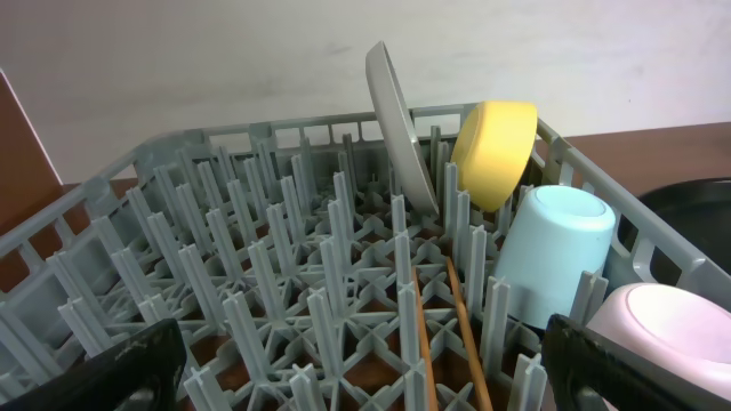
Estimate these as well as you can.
How far ahead along the tool axis is the chopstick at (473, 359) from the TCP? In cm, please. Round it. Reply in plain English. -> In the gripper's forward direction, the gap from the tips to the chopstick at (473, 359) measures 11 centimetres.
Does the chopstick at (473, 359) lie left or right of the jaws? Reply in plain English. -> To center on the chopstick at (473, 359), the arm must translate right.
How far is the yellow bowl at (496, 138) from the end effector fingertips? In cm, please. Round it. Reply in plain English. -> The separation between the fingertips and the yellow bowl at (496, 138) measures 29 centimetres.
quick one: wrist camera frame, up or down for the fingers to point at the chopstick at (473, 359)
Reply in plain English. -> Per the wrist feed, pointing the jaws at the chopstick at (473, 359) needs a move down.
Robot, how far forward along the gripper's pointing direction is the pink-white cup at (653, 317) from your fingertips? In cm, please. Round it. Reply in plain English. -> The approach depth from the fingertips to the pink-white cup at (653, 317) is about 6 centimetres.
gripper has to go right for the pink-white cup at (653, 317)? Return a boolean. -> True
